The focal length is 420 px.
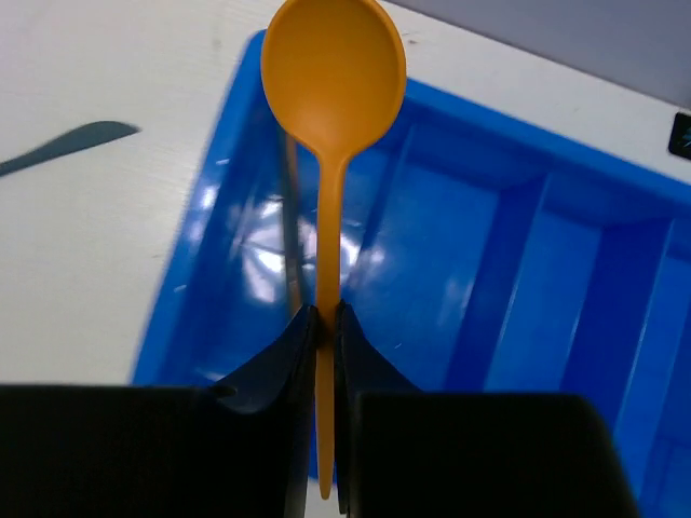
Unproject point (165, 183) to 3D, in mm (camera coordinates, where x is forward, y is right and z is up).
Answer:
(294, -126, 57)

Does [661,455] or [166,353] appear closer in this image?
[166,353]

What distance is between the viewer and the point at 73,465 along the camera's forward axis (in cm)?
3.0

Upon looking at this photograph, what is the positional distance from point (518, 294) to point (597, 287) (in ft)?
0.195

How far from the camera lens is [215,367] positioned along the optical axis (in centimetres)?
28.9

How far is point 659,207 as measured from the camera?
27.2 cm

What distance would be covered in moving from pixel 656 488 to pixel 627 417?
0.056 meters

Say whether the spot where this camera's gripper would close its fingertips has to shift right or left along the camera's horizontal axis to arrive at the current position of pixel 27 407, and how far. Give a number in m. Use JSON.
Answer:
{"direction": "left", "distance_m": 0.019}

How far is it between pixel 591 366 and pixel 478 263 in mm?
105

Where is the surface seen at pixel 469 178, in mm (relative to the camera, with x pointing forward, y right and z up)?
(307, 90, 63)

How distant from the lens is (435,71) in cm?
31.4

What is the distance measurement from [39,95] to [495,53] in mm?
330

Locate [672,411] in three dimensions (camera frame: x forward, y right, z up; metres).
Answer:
(0.312, 0.244, -0.109)

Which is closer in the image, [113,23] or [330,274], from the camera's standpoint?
[330,274]

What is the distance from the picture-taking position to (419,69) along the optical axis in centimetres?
31.3

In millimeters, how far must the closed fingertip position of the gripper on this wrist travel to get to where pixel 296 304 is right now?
147

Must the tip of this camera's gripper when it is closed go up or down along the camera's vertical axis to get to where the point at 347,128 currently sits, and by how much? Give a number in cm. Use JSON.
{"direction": "up", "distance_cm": 5.7}

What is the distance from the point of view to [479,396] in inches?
1.33

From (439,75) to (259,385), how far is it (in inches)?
11.84

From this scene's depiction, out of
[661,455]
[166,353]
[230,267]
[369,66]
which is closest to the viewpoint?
[369,66]

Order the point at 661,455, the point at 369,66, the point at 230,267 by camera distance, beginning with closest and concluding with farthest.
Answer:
the point at 369,66 → the point at 230,267 → the point at 661,455

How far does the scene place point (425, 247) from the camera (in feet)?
0.996

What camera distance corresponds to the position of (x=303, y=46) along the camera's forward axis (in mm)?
119

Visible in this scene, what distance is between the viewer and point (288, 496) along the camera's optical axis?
7.3 cm

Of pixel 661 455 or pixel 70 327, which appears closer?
pixel 70 327

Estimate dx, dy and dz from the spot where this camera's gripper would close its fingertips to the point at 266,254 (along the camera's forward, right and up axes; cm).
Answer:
(14.6, -4.9, 2.4)

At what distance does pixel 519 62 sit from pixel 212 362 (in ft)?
1.039
